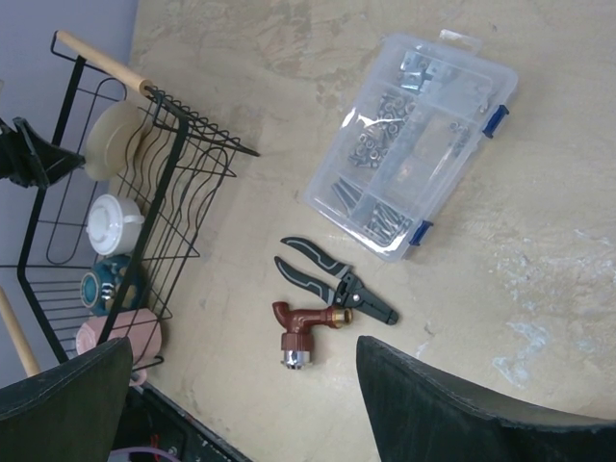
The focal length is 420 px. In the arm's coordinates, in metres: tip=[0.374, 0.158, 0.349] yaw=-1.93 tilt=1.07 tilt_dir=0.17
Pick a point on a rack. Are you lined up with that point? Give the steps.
Rack: pixel (159, 190)
Where the gripper would land if lowered straight down: (481, 304)
Error right in the picture ≈ -0.309 m
Error up in the picture ≈ 0.137 m
Picture right, in the arm's axes = (cos(yaw), sin(yaw)) = (cos(-1.93), sin(-1.93)) = (-0.352, -0.936)
Picture up, in the arm's axes = (-sin(yaw), cos(yaw)) = (0.936, -0.352)
Move = error right · picture right + error up · picture up = -0.309 · (-0.352, -0.936) + 0.137 · (0.936, -0.352) = (0.237, 0.241) m
Goal = tip + move = (0.374, 0.158) + (0.237, 0.241) = (0.611, 0.399) m
Distance to move = √(0.237² + 0.241²) = 0.338 m
Lined up (within 0.02 m)? 0.338 ≥ 0.02, so no
